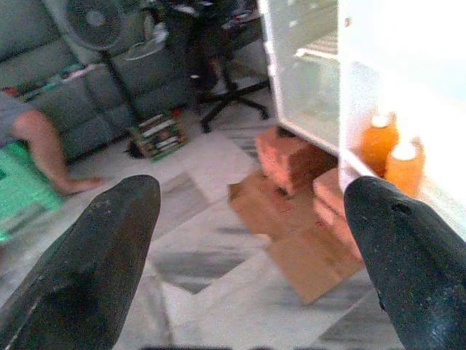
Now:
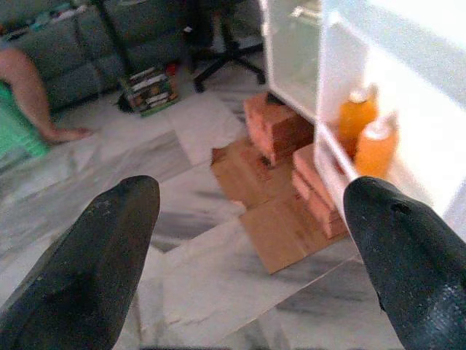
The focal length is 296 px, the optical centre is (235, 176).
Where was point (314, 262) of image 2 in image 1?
[348, 287]
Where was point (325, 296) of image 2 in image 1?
[367, 321]
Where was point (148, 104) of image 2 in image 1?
[159, 148]
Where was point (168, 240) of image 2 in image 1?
[197, 281]
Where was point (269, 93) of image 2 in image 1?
[279, 127]
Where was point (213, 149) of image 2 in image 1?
[230, 185]
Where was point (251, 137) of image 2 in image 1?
[265, 170]
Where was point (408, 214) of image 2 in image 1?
on the gripper
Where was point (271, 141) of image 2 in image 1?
[288, 172]
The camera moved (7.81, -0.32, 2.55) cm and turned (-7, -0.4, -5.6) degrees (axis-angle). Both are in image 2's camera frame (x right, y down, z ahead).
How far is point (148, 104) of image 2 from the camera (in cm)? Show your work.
Same point in image 1: (159, 148)
Lens distortion: small
With the camera's turn undone = (159, 148) rotated by (7, 0.4, 5.6) degrees = (165, 104)
Disparity in x = 165 - 148 = 17 px
Pixels from centre = 165 - 235 = -70 px
Depth = (focal length * move right - pixels from centre * move ahead) / disparity = (296 * 7.81 - (-70) * 2.55) / 17 = (2311.76 - (-178.5)) / 17 = 2490.26 / 17 = 146.5 cm
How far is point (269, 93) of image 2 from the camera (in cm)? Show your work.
Same point in image 1: (279, 127)
Lens distortion: small
With the camera's turn undone = (279, 127) rotated by (7, 0.4, 5.6) degrees = (289, 94)
Disparity in x = 289 - 269 = 20 px
Pixels from centre = 289 - 235 = 54 px
Depth = (focal length * move right - pixels from centre * move ahead) / disparity = (296 * 7.81 - 54 * 2.55) / 20 = (2311.76 - 137.7) / 20 = 2174.06 / 20 = 108.7 cm
